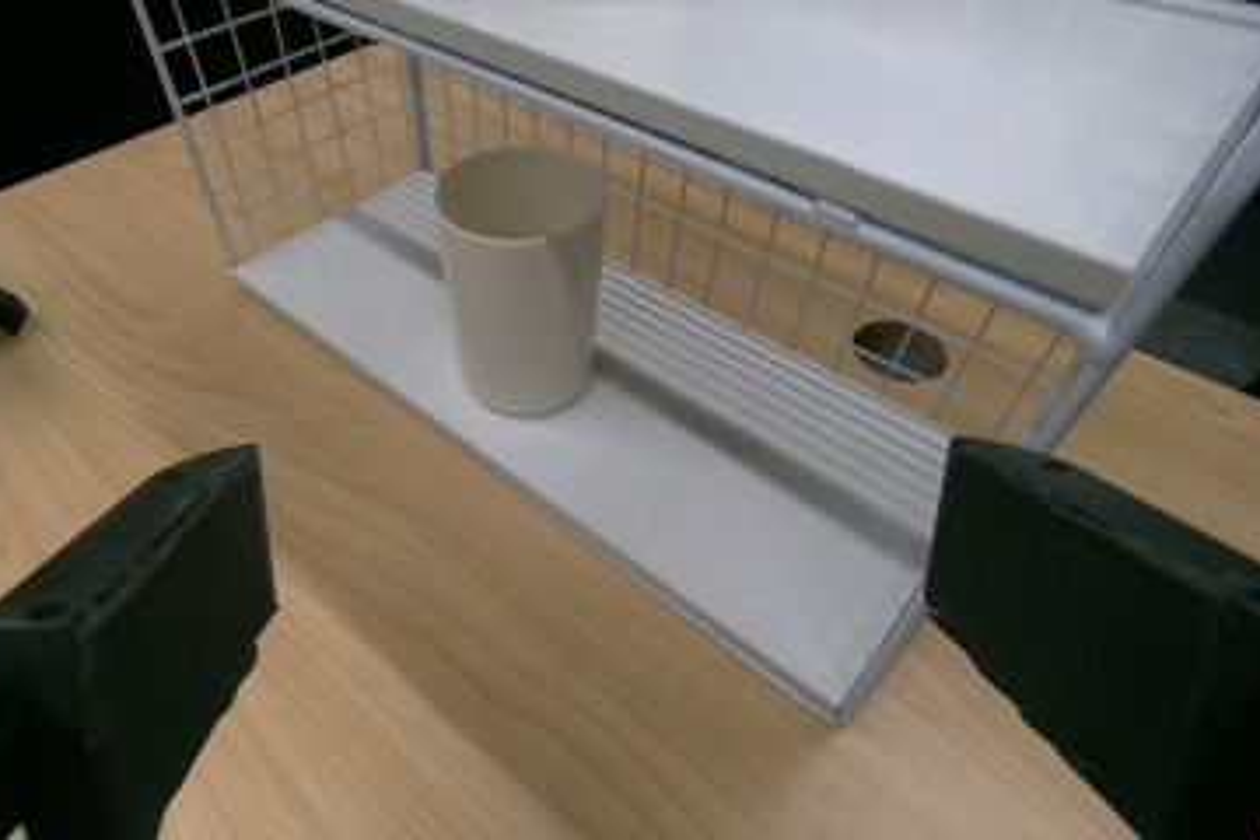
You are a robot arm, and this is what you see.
### Let's figure out how wide the beige cup is. Answer in centimeters.
6.3

### What's the camera's distance to the beige cup in centimeters?
28.9

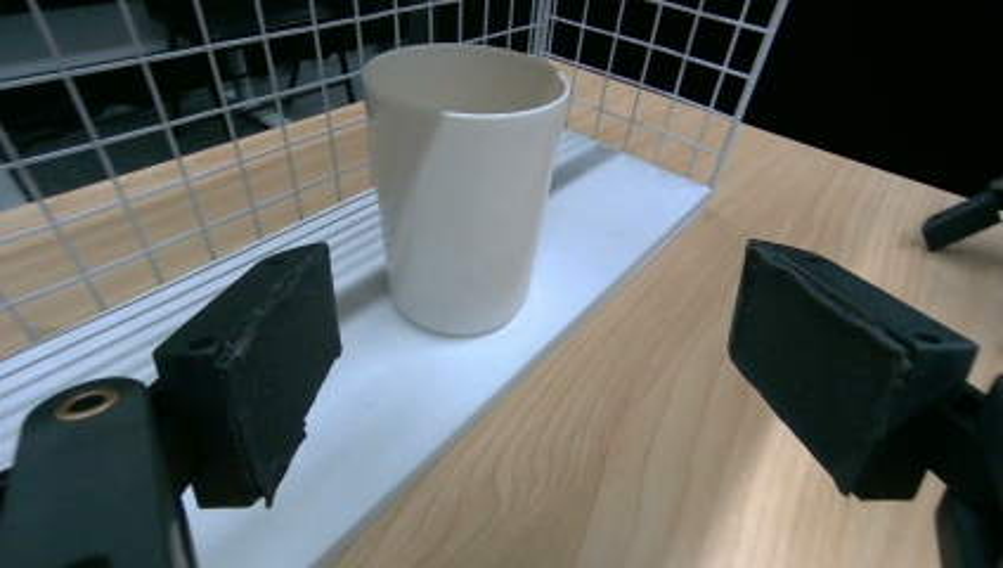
### Let's figure out how wide the cream cup is. Answer in centimeters.
6.3

### What's the camera's distance to the cream cup in centimeters?
17.0

